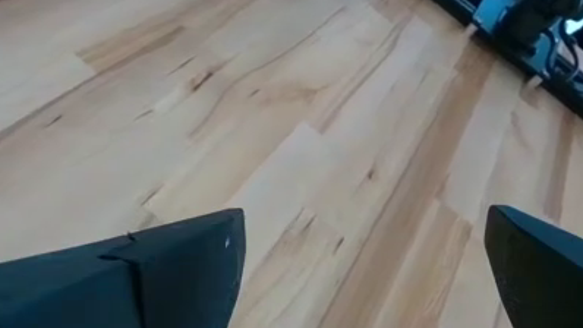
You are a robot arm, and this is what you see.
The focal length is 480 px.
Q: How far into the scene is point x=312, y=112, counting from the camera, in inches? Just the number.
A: 16.2
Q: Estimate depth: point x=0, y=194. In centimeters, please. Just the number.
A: 28.0
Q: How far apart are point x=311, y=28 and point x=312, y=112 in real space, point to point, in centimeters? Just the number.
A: 11.0
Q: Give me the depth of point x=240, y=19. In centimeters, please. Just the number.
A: 43.8
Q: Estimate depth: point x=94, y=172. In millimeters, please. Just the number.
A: 308
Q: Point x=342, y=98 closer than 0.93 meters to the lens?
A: yes
